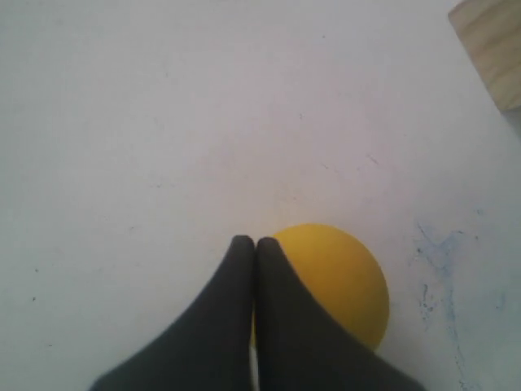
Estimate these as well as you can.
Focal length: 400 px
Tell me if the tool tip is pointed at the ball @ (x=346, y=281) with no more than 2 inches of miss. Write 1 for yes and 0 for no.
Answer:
1
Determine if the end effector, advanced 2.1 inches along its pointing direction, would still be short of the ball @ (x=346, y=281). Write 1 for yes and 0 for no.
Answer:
0
